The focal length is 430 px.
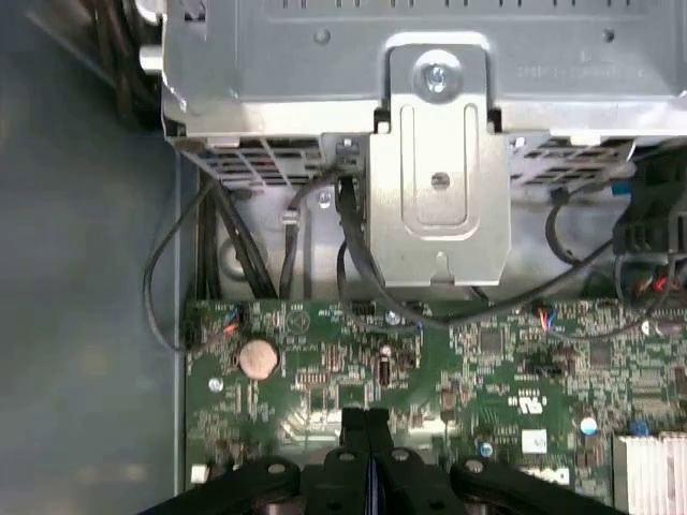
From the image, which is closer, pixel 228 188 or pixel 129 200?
pixel 129 200

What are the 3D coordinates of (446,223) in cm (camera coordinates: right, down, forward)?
(3.6, -1.3, 14.5)

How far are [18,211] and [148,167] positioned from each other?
3.39 inches

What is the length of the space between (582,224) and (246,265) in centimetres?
19.1

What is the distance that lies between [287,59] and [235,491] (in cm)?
13.4

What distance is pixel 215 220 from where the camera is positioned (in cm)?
24.4

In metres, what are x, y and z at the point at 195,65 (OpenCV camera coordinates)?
(-0.051, -0.069, 0.148)

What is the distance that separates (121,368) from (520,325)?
191 mm

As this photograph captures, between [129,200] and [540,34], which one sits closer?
[540,34]

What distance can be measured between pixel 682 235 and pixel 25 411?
0.217 metres

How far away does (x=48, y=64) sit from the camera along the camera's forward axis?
12.3 centimetres

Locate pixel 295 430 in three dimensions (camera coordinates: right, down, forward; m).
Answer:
(-0.024, 0.089, 0.224)

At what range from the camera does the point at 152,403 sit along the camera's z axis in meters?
0.194

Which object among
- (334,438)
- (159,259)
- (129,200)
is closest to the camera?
(129,200)

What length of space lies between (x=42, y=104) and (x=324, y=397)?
0.572ft

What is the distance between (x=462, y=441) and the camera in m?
0.223

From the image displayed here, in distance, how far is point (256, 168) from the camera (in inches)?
7.84

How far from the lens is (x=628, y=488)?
0.694 feet

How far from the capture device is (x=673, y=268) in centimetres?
21.4

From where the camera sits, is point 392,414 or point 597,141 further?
point 392,414

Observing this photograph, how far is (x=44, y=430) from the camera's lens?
12.1 centimetres

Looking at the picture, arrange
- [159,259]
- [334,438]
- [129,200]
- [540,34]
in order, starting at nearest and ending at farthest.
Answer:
[540,34]
[129,200]
[159,259]
[334,438]

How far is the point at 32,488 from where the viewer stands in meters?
0.116
